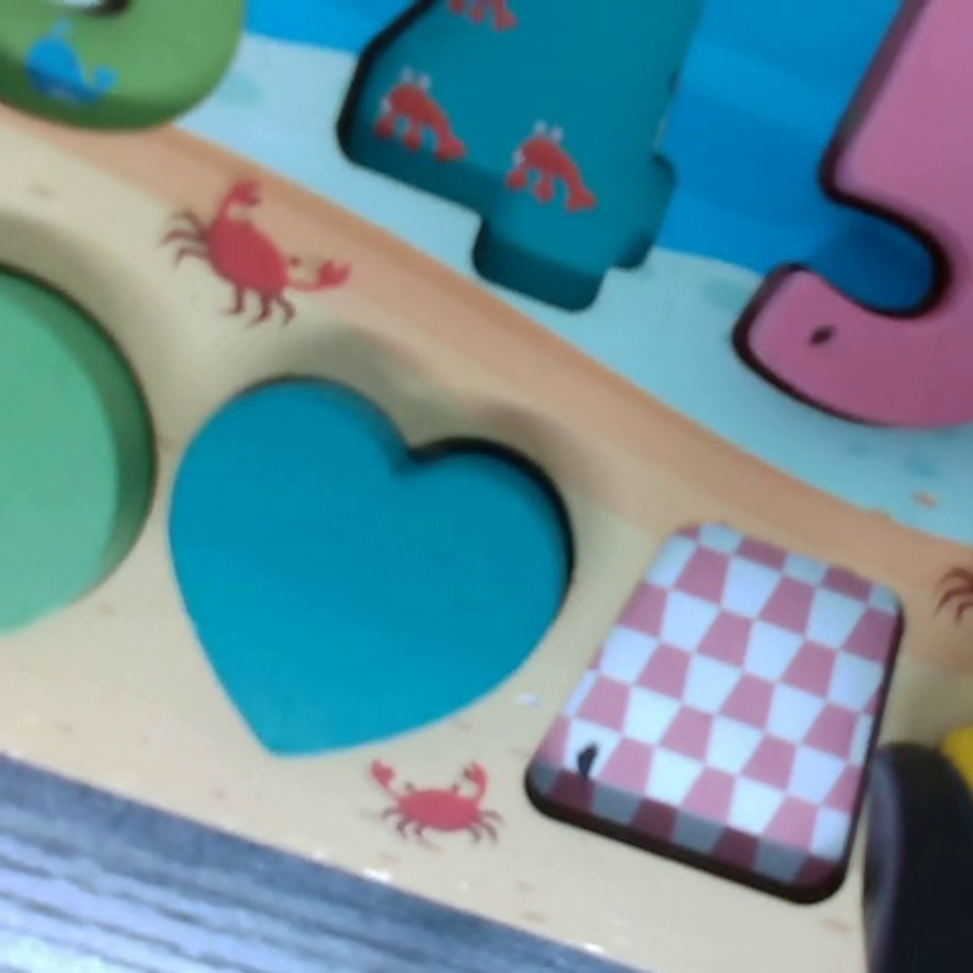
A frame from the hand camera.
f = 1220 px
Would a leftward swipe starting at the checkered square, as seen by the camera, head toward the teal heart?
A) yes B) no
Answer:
A) yes
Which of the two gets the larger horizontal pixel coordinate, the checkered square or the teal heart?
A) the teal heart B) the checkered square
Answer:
B) the checkered square
